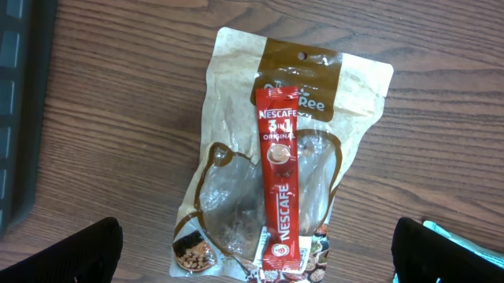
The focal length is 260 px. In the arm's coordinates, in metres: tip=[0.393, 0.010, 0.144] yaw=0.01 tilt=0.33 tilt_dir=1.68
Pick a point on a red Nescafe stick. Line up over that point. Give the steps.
Red Nescafe stick: pixel (276, 99)
Spot straight below the gripper: (257, 163)
Error right in the image ≈ 0.014 m
Error up in the image ≈ 0.053 m
Image right, in the arm's axes = (cos(yaw), sin(yaw)) = (cos(0.01), sin(0.01)) = (1.000, 0.010)
Image up, in the arm's axes = (-sin(yaw), cos(yaw)) = (-0.010, 1.000)
Move = error right × image right + error up × image up = 0.014 × (1.000, 0.010) + 0.053 × (-0.010, 1.000) = (0.013, 0.053) m
Target = tip + move = (0.393, 0.010) + (0.013, 0.053) = (0.406, 0.063) m
Distance to move = √(0.013² + 0.053²) = 0.055 m
Lined up before the move (within 0.02 m)? 0.055 ≥ 0.02, so no
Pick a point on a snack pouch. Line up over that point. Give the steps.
Snack pouch: pixel (340, 81)
Spot straight below the gripper: (257, 163)
Error right in the image ≈ 0.070 m
Error up in the image ≈ 0.069 m
Image right, in the arm's axes = (cos(yaw), sin(yaw)) = (cos(0.01), sin(0.01)) = (1.000, 0.010)
Image up, in the arm's axes = (-sin(yaw), cos(yaw)) = (-0.010, 1.000)
Move = error right × image right + error up × image up = 0.070 × (1.000, 0.010) + 0.069 × (-0.010, 1.000) = (0.069, 0.070) m
Target = tip + move = (0.393, 0.010) + (0.069, 0.070) = (0.462, 0.080) m
Distance to move = √(0.069² + 0.070²) = 0.098 m
Lined up before the move (within 0.02 m)? 0.098 ≥ 0.02, so no
